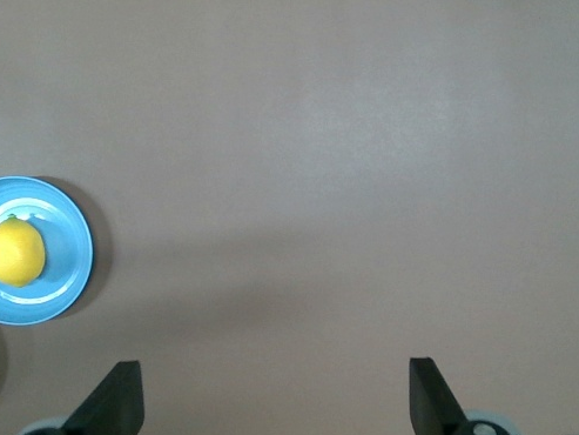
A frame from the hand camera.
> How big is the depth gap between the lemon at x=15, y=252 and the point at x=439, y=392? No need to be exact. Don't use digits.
Four hundred forty-eight millimetres.
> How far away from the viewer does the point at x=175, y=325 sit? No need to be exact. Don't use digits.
Six hundred thirty-seven millimetres.
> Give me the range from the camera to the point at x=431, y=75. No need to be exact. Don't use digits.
Five hundred ninety-three millimetres.
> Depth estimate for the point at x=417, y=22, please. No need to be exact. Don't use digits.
Five hundred eighty-eight millimetres.
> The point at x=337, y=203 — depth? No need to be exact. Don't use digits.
Six hundred thirteen millimetres.
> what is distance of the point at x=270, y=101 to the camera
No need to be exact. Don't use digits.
Six hundred five millimetres.
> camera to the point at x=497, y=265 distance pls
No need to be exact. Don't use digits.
Six hundred twelve millimetres.
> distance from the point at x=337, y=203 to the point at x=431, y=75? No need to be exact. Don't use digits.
Two hundred thirteen millimetres.
